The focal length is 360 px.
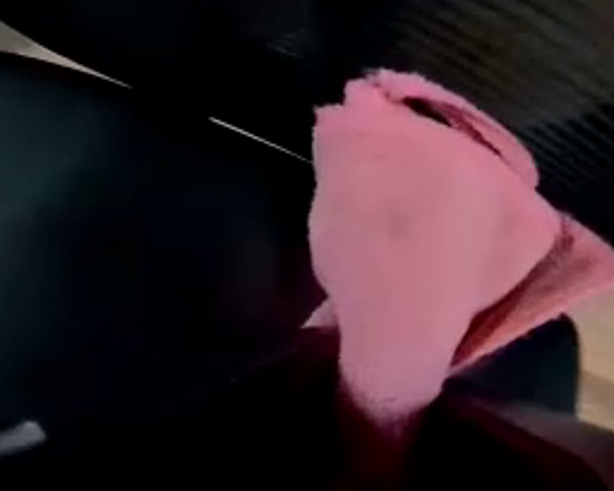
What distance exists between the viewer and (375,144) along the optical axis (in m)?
0.09

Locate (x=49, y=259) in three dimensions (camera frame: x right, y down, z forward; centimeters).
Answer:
(-11.1, 1.0, 14.7)

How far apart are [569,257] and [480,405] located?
54mm

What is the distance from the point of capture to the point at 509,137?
0.248ft

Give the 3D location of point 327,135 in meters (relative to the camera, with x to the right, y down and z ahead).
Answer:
(0.005, -0.030, 0.096)

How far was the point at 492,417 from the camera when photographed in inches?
2.82

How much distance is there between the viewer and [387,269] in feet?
0.31

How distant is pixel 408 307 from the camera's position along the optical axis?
9.5cm

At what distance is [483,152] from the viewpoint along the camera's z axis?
8.4 centimetres

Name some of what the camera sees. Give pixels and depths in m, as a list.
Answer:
- cloth (416, 238): 0.093 m

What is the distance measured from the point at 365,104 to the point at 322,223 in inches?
1.39

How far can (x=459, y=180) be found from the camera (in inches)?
3.43

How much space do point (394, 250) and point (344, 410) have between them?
4.7cm

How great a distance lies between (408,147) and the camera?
0.289 ft

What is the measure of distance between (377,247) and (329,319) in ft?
0.10
